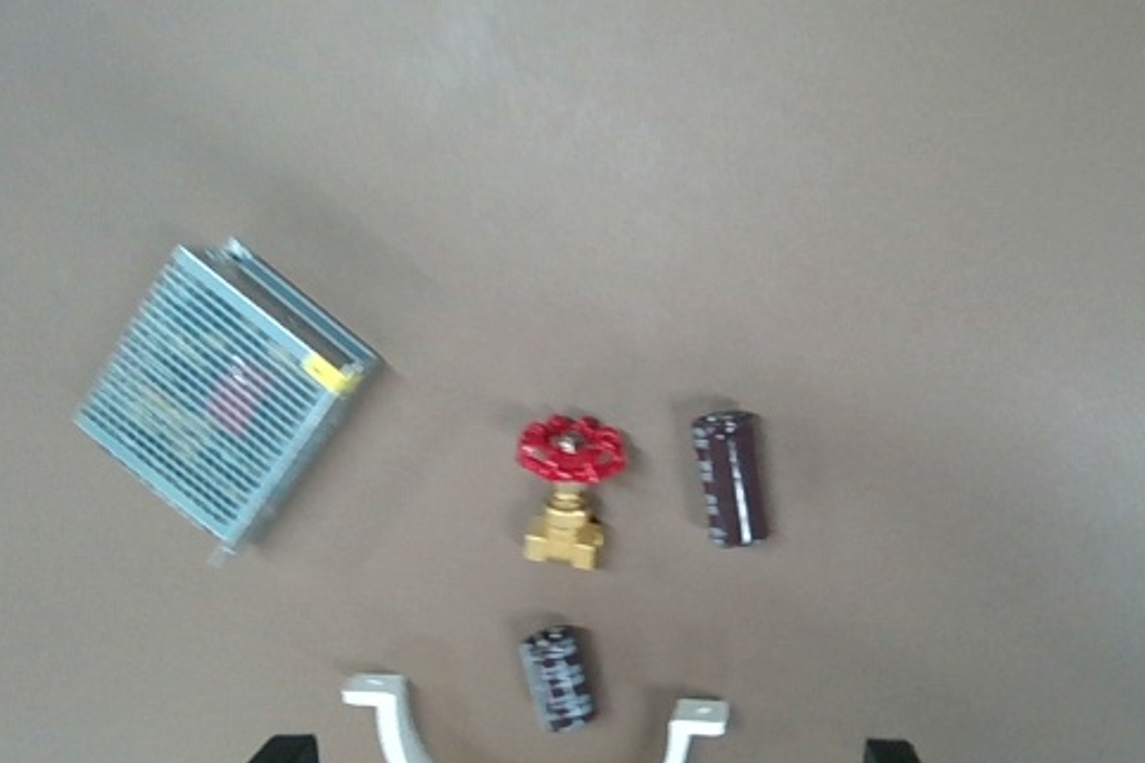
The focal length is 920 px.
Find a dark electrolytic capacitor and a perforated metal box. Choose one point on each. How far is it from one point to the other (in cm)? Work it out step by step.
Dark electrolytic capacitor: at (728, 431), depth ≈ 43.3 cm
Perforated metal box: at (226, 383), depth ≈ 45.1 cm
Difference across the image ≈ 24.6 cm
Depth difference = 45.1 − 43.3 = 1.8 cm
Distance = √(difference across the image² + depth difference²) = √(24.6² + 1.8²) = 24.7 cm
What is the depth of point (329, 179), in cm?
45.7
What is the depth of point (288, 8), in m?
0.444
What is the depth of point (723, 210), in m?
0.437
